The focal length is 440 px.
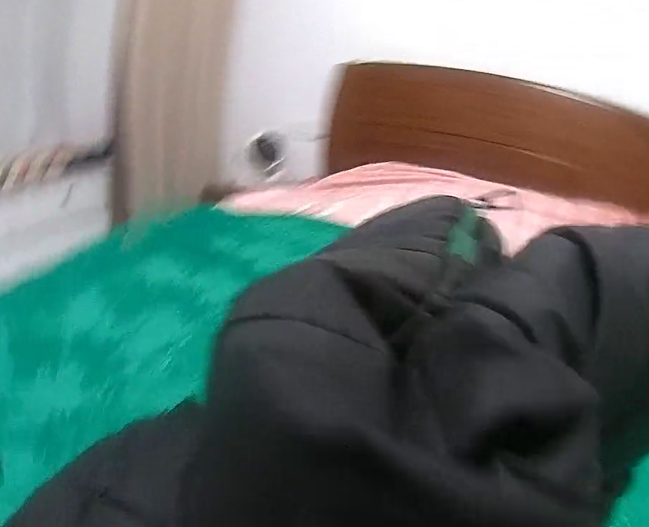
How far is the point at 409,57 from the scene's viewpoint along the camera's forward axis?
70.83 inches

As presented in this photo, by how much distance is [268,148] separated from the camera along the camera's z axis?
6.970 feet

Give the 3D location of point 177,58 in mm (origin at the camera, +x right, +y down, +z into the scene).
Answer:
(-729, -1033, 1905)

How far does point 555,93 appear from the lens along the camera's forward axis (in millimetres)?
1517

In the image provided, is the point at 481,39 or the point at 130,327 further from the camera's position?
the point at 481,39

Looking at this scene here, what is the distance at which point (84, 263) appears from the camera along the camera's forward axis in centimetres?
87.0

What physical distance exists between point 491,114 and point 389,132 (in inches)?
17.43

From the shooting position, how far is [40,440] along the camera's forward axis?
0.394 m

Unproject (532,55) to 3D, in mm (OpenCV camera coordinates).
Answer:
(812, -923, 1553)

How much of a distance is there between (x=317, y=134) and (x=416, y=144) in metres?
0.526

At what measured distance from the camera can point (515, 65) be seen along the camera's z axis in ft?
5.237

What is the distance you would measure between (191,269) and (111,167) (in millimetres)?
1391

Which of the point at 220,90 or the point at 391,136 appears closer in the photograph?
the point at 391,136

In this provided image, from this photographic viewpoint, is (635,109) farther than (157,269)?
Yes

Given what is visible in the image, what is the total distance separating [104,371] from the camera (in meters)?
0.526

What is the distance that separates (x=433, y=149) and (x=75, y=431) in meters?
1.680

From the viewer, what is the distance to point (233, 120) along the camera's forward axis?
230.9 cm
